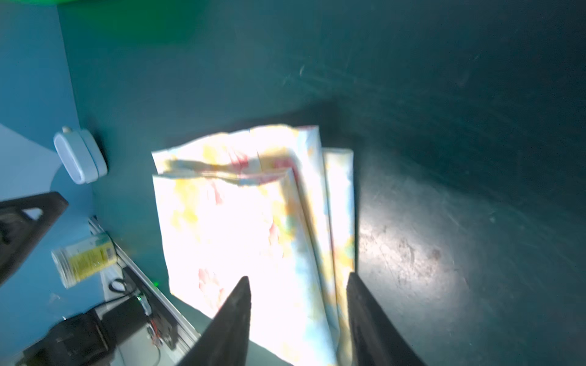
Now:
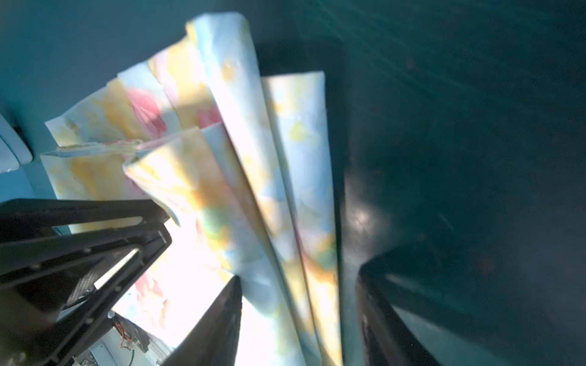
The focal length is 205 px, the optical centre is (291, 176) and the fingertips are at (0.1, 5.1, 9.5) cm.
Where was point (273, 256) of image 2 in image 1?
[313, 250]
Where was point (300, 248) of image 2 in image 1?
[332, 244]
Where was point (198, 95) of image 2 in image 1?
[279, 152]
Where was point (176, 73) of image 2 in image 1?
[266, 138]
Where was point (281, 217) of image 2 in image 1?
[325, 224]
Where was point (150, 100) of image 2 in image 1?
[243, 150]
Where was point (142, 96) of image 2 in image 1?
[239, 147]
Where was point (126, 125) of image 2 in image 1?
[216, 161]
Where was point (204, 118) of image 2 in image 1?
[279, 164]
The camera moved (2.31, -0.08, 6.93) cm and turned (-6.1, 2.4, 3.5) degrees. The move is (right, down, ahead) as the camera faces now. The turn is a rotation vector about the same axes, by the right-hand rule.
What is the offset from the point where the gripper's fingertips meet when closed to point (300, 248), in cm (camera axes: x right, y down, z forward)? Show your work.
Match in image 1: (332, 244)
Lens distortion: small, but non-square pixels can throw off triangulation
Depth ≈ 8.8 cm
Right of the camera ≈ 0.3 cm
Down from the camera ≈ 2.9 cm
From the fingertips = (right, down, depth) − fingertips = (0.3, 2.9, 8.8) − (0.1, 5.1, 9.5) = (0.2, -2.2, -0.7) cm
Between the fingers? no
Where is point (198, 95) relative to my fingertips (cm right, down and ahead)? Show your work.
Match in image 1: (279, 152)
Lens distortion: small
Corrected for the turn = (279, 152) rotated by (6.1, -2.4, -3.5) degrees = (268, 130)
Disparity in x = 268 − 198 = 70 px
Pixels from centre = 268 − 291 = -23 px
Depth = (focal length × move right − pixels from centre × move ahead) / disparity = (205 × 2.31 − (-23) × 6.93) / 70 = (473.55 − (-159.39)) / 70 = 632.94 / 70 = 9.0 cm
Right of the camera ≈ -4.1 cm
Down from the camera ≈ -3.3 cm
From the fingertips = (right, down, depth) − fingertips = (-4.1, -3.3, 9.0) − (0.1, 5.1, 9.5) = (-4.2, -8.4, -0.5) cm
Between the fingers? no
